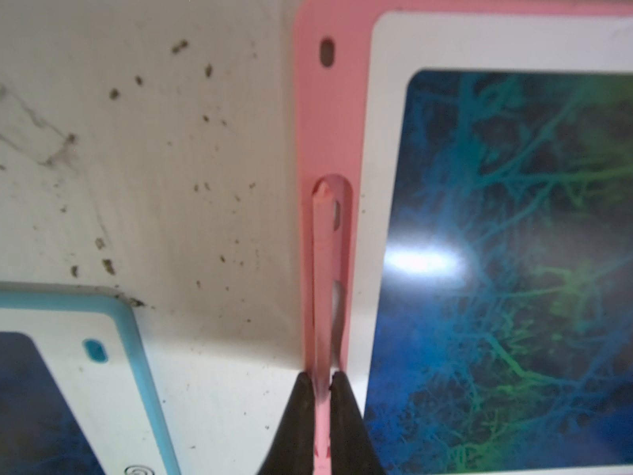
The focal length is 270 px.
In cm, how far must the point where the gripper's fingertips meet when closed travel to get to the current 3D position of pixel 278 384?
2.2

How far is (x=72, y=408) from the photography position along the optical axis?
0.338ft

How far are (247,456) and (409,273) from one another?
120mm

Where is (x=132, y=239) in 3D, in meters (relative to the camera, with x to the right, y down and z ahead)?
(-0.052, 0.000, 0.077)

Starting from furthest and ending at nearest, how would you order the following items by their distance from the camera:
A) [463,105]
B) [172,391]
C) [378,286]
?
1. [172,391]
2. [378,286]
3. [463,105]

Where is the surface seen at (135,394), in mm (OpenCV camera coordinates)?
(-67, 55, 100)

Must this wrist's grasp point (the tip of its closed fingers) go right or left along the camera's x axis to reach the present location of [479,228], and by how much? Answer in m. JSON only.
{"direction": "right", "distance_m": 0.043}

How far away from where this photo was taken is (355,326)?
0.291 feet

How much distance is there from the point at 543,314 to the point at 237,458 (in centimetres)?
14.6

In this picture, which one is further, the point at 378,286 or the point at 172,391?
the point at 172,391

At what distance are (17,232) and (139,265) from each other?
0.104 feet

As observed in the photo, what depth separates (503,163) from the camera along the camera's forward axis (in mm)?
65

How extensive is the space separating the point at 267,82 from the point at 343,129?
20 mm

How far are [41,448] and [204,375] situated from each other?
7.9 cm

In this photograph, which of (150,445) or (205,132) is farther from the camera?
(150,445)

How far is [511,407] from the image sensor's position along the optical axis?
0.11 meters

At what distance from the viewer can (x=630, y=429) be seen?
0.12 m

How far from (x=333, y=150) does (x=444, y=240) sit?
0.04 meters

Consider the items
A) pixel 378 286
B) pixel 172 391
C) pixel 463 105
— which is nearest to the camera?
pixel 463 105

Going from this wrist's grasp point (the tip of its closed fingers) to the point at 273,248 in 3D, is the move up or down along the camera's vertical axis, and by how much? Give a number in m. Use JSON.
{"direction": "up", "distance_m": 0.047}

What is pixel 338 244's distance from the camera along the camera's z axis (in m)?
0.07

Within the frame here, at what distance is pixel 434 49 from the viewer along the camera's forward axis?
2.15 inches

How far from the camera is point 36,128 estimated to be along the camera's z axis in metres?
0.06

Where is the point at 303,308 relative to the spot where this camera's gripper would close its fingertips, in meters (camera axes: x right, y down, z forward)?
(-0.007, -0.028, -0.007)

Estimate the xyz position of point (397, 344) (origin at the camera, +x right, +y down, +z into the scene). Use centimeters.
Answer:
(2.9, 3.5, 9.3)

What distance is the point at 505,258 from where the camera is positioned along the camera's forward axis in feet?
0.26

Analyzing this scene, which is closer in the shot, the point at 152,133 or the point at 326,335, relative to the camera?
the point at 152,133
